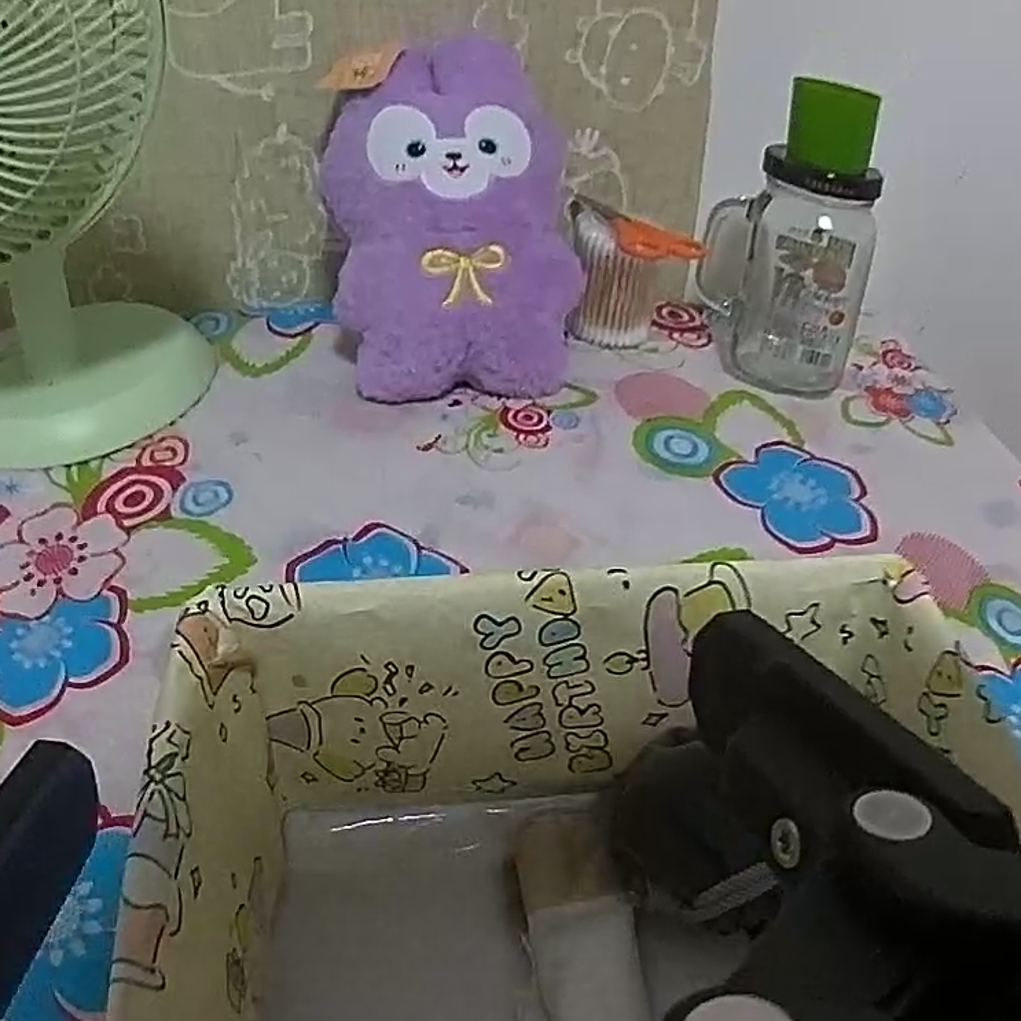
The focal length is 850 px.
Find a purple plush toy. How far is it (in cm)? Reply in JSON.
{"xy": [439, 169], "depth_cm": 42.7}
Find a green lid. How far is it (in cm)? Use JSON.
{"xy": [829, 120], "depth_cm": 38.7}
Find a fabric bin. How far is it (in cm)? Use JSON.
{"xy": [546, 671], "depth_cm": 21.5}
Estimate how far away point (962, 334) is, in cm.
62.2
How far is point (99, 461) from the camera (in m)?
0.421
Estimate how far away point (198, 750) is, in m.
0.176
